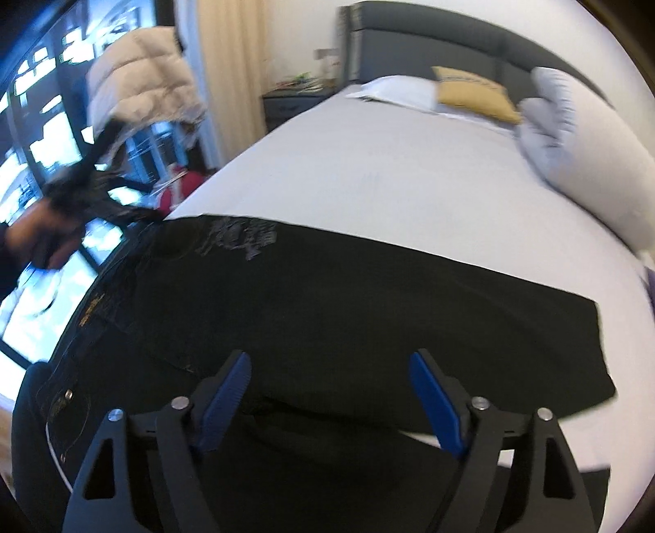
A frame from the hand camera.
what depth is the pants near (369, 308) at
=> 0.229 metres or so.
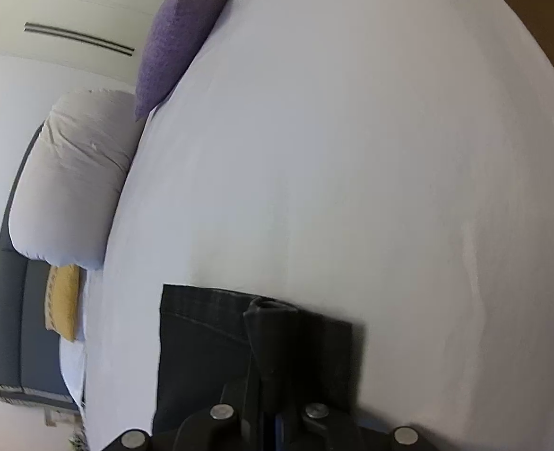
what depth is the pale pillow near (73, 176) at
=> 0.681 metres or so.
